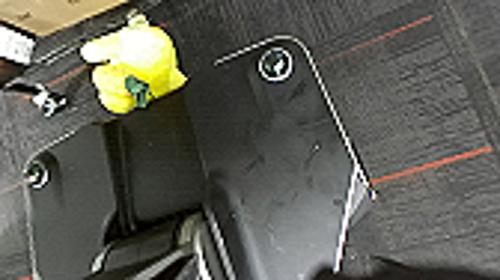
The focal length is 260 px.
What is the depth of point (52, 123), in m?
0.902
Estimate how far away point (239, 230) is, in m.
0.408
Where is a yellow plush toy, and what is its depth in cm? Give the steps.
Location: (138, 75)
Edges: (96, 84), (172, 43)
Apparent size = √((172 - 96)² + (84 - 43)²) = 86 px
True size ≈ 20.1 cm
Distance from the camera = focal length × true size / apparent size = 260 × 20.1 / 86 = 60.8 cm
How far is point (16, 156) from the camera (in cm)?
94.1
